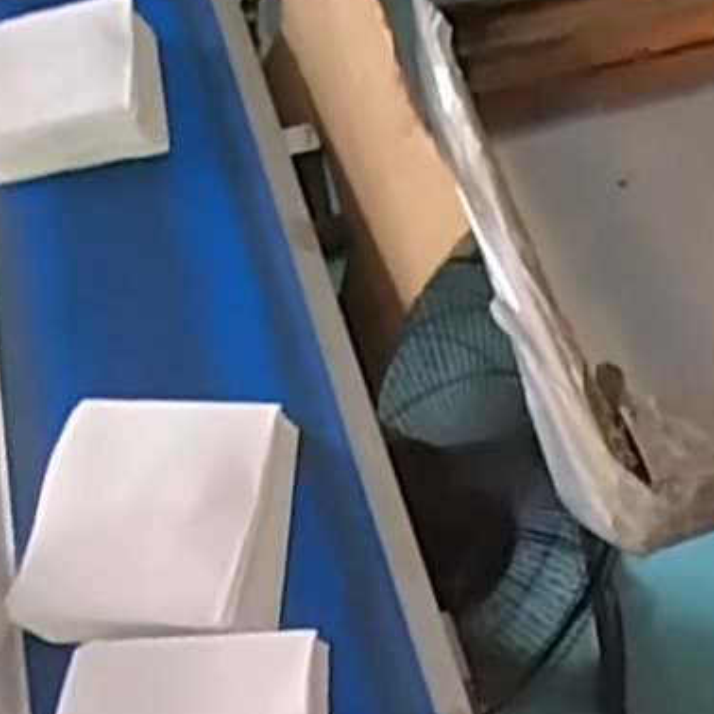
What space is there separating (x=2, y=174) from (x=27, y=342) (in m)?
0.102

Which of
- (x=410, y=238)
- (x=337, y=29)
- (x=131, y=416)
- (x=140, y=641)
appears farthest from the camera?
(x=337, y=29)

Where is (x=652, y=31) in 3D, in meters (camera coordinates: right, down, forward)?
(0.144, -0.158, 0.590)

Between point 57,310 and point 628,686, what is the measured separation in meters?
0.817

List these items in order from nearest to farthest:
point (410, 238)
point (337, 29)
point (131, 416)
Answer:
point (131, 416)
point (410, 238)
point (337, 29)

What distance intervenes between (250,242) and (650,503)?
276mm

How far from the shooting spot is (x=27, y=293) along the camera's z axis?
62.3 centimetres

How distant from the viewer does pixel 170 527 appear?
48.5 centimetres

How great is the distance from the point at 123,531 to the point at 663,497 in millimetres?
212

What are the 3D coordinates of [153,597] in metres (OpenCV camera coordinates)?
(-0.076, 0.091, 0.470)

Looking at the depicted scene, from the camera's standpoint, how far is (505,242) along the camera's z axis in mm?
484

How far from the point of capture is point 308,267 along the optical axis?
59.6cm

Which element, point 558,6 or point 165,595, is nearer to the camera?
point 165,595

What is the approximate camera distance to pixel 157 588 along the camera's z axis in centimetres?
47.1

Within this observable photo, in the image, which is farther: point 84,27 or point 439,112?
point 84,27

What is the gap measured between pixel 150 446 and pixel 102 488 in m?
0.025

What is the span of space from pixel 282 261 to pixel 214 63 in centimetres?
14.7

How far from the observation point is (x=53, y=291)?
62.1 cm

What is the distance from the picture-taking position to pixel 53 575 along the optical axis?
1.577 ft

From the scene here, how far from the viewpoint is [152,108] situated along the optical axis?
656 mm

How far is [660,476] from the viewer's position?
403mm

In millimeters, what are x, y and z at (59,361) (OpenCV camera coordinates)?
(-140, 3, 596)

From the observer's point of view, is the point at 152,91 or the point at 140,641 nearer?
the point at 140,641
